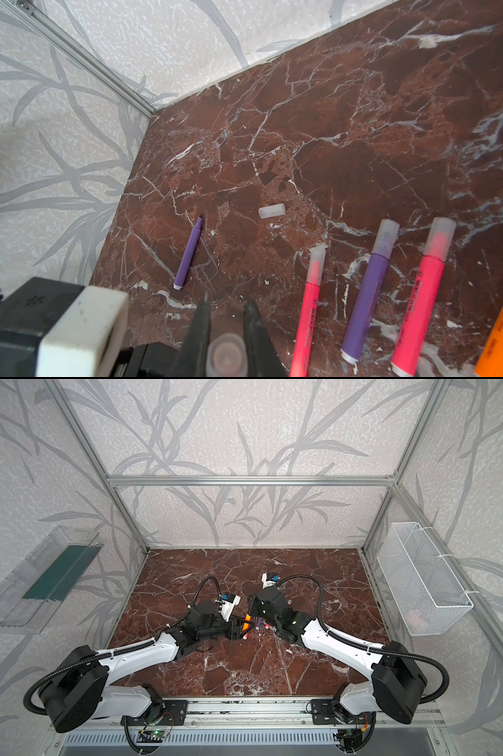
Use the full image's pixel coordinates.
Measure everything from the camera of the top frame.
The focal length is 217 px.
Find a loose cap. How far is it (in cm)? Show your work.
Pixel: (271, 210)
Edge pixels: (259, 213), (284, 208)
Apparent span = √((284 - 259)² + (213 - 208)²) = 25 px
Physical span ≈ 3.8 cm
Depth = focal length · physical span / apparent span = 217 · 3.8 / 25 = 33.0 cm
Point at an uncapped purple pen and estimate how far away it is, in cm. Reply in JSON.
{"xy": [188, 255], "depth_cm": 37.4}
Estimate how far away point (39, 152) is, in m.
0.539
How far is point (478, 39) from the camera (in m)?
0.252
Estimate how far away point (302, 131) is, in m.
0.346
